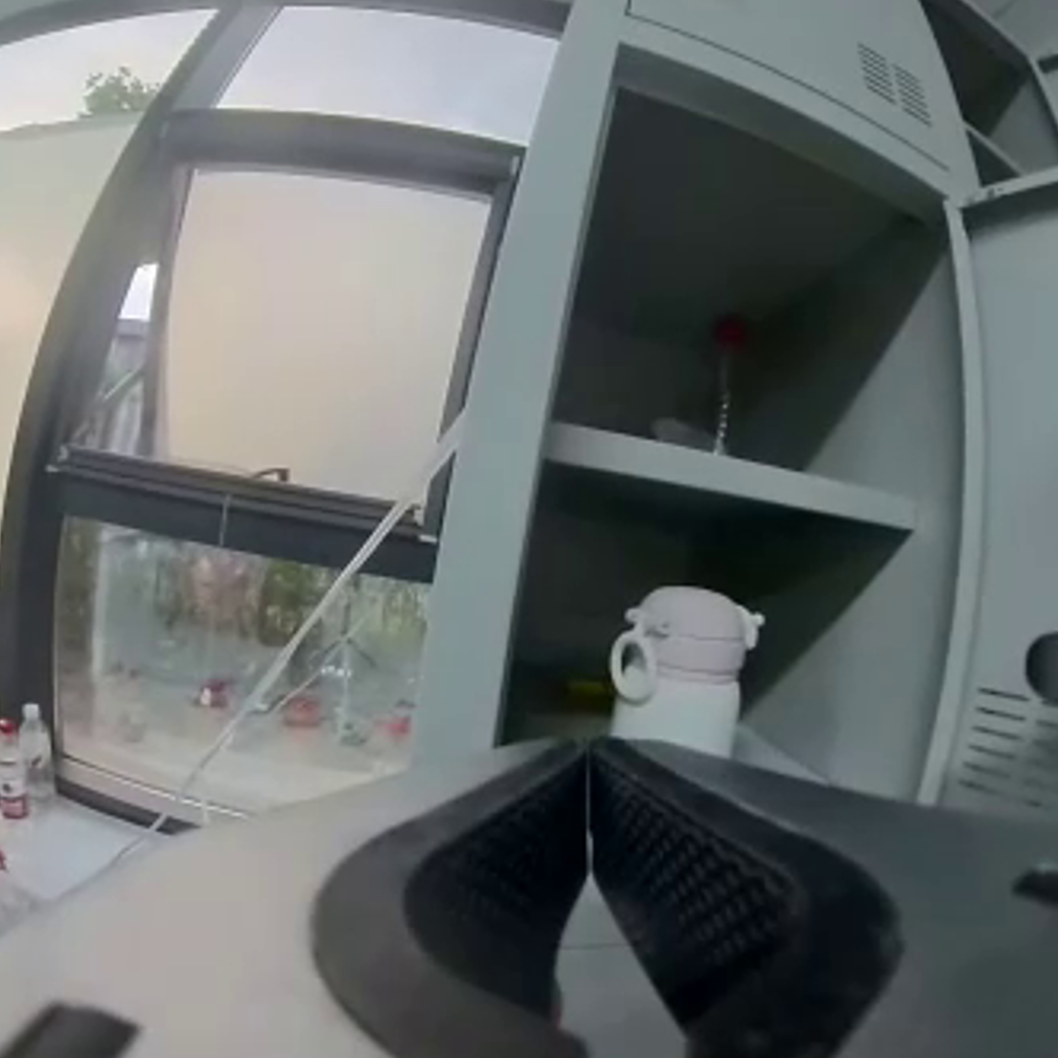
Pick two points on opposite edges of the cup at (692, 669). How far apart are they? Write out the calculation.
Real size ~ 6.8 cm
Edge pixels: (614, 652), (738, 679)
Apparent size = sqrt((738 - 614)**2 + (679 - 652)**2) = 127 px
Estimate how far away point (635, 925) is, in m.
0.083
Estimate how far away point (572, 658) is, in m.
0.585
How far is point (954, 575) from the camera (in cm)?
25.4
